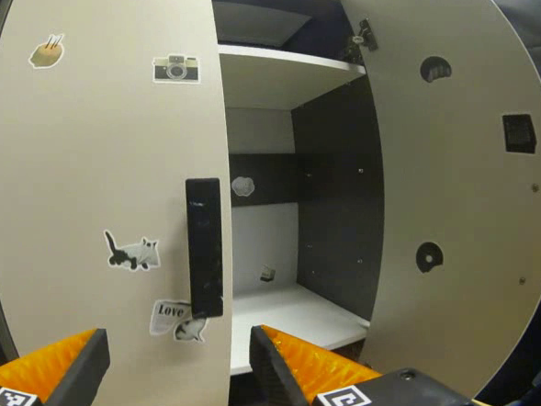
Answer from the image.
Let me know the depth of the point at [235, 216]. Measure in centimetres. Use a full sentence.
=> Along the camera's viewing axis, the point at [235, 216] is 62.2 centimeters out.
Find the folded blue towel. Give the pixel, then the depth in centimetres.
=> There isn't a folded blue towel in this view.
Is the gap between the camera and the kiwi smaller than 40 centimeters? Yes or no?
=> This image doesn't seem to have a kiwi in it.
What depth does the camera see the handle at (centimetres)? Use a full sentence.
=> The camera is separated from the handle by 24.4 centimeters.
